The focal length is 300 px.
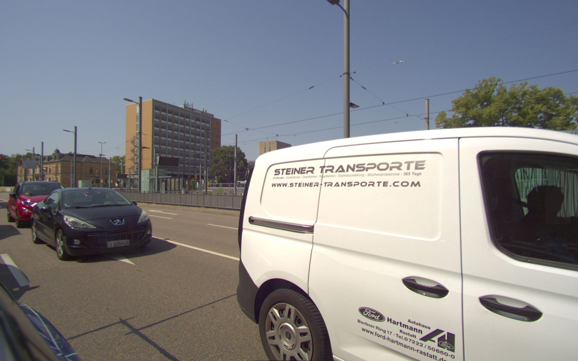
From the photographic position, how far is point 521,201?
53.2 inches

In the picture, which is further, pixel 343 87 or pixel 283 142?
pixel 283 142

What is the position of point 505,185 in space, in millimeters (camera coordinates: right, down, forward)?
(1052, 28, 1431)

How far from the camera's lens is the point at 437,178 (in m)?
1.67

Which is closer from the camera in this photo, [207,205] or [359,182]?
[359,182]

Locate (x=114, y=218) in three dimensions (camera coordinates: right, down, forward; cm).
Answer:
(-355, 79, 626)

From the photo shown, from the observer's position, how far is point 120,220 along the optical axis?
20.4ft

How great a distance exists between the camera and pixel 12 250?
6.89 meters

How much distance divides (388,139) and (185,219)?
13.5m

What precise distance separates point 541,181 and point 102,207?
24.0ft

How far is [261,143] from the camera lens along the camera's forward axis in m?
2.69

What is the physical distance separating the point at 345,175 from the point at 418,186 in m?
0.49

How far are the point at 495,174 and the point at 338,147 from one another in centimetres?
96

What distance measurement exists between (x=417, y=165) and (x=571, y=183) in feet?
2.19

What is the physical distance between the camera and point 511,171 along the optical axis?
4.83 feet

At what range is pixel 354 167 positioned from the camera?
203 cm

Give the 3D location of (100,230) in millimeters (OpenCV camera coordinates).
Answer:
(-3490, 944, 5693)

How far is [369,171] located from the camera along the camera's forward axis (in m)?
1.89

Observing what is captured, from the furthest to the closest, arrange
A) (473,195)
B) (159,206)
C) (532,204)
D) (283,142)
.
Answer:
1. (159,206)
2. (283,142)
3. (473,195)
4. (532,204)

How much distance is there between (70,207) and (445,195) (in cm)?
823

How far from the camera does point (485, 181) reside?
147 centimetres

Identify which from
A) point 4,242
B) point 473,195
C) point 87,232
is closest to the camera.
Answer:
point 473,195
